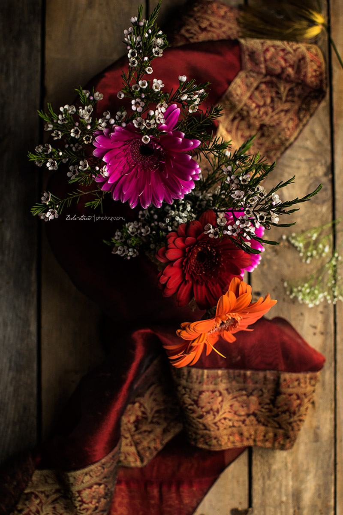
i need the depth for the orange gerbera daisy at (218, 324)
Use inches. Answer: Around 18.8 in.
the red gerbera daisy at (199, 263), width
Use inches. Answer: Somewhere near 3.4 in.
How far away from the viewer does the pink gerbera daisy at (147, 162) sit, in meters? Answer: Around 0.464 m.
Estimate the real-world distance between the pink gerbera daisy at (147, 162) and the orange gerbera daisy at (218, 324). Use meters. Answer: Somewhere around 0.164 m.
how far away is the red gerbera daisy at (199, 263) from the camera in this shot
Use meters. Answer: The camera is 0.470 m from the red gerbera daisy at (199, 263).
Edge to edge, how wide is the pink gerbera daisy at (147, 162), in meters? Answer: Something like 0.093 m.
